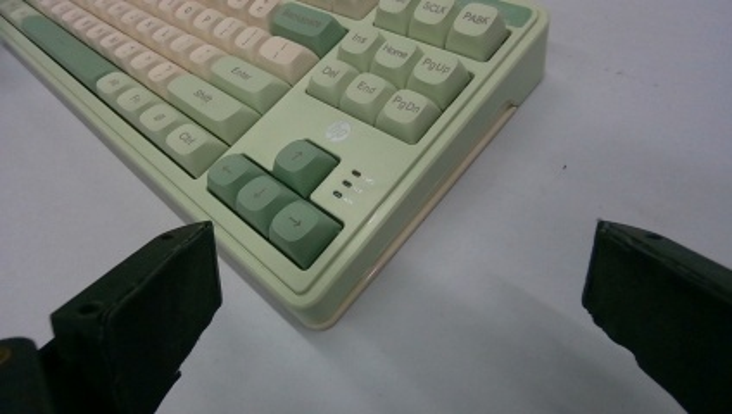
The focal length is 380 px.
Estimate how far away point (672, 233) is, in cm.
12.4
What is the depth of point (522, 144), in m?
0.15
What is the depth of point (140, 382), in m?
0.06
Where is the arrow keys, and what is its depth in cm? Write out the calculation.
Position in the image: (275, 195)
Edge pixels: (247, 222), (277, 182)
Apparent size = √((277 - 247)² + (222 - 182)²) = 50 px
Actual size ≈ 1.7 cm
Depth = focal length × actual size / apparent size = 380 × 1.7 / 50 = 12.9 cm
